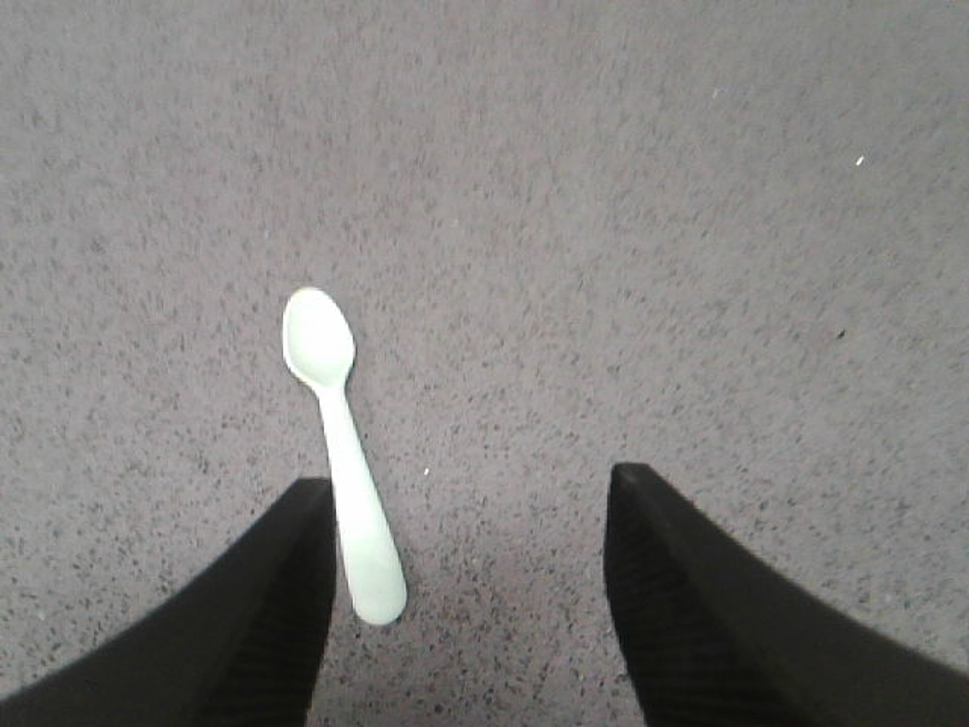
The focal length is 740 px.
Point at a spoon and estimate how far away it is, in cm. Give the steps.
Location: (339, 456)
Edge pixels: (304, 289), (387, 622)
Size in pixels = sqrt((387 - 304)^2 + (622 - 289)^2) = 343 px
Real size: about 16.6 cm
Distance = focal length * real size / size in pixels = 740 * 16.6 / 343 = 35.8 cm
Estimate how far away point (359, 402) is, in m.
0.355
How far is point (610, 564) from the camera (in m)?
0.113
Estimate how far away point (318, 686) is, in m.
0.292
